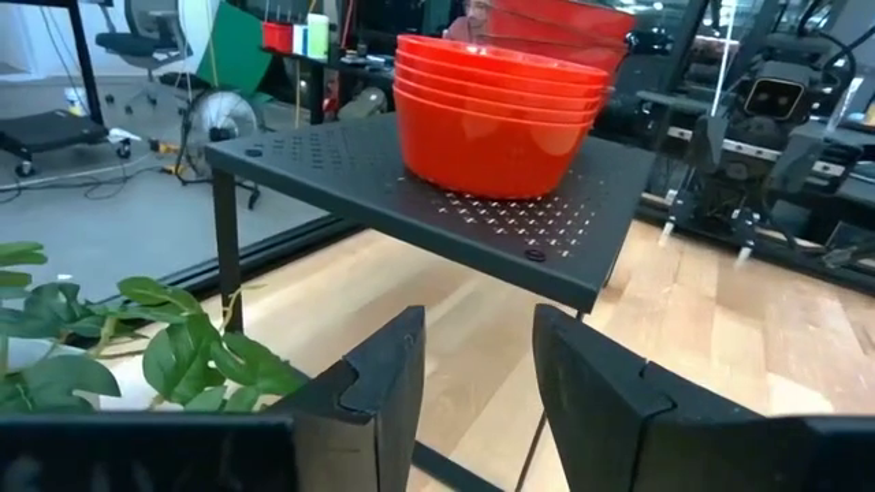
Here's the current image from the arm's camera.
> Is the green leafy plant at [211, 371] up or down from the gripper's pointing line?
Down
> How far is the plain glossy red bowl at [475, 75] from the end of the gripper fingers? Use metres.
0.142 m
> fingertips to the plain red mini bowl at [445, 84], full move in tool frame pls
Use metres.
0.009 m to the left, then 0.058 m up, then 0.129 m forward
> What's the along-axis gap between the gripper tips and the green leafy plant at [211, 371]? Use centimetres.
7.4 cm
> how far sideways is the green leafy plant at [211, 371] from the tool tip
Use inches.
4.6 in to the left
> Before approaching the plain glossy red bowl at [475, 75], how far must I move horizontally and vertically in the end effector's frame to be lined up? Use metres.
0.005 m to the right, then 0.062 m up
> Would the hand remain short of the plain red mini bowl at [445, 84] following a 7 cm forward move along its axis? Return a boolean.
True
